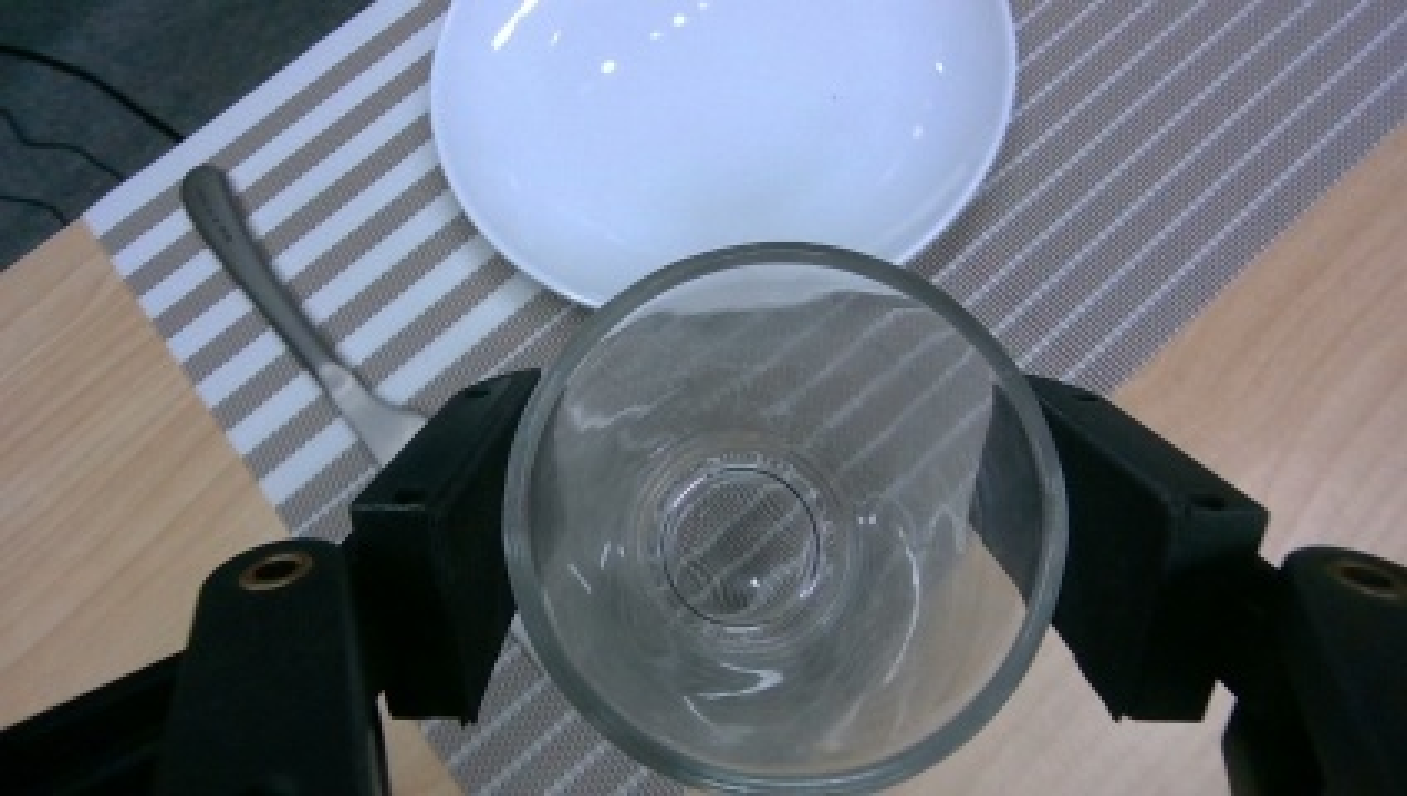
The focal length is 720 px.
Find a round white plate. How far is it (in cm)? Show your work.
Location: (665, 131)
Endpoints: (439, 152), (993, 152)
Size in pixels = 993 − 439 = 554 px
Actual size ≈ 18.7 cm
Depth = focal length × actual size ÷ size in pixels = 720 × 18.7 ÷ 554 = 24.3 cm
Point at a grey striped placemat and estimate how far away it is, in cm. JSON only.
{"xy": [1202, 107], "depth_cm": 24.5}
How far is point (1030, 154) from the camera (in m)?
0.246
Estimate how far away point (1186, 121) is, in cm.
24.5
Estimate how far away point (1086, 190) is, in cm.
24.1
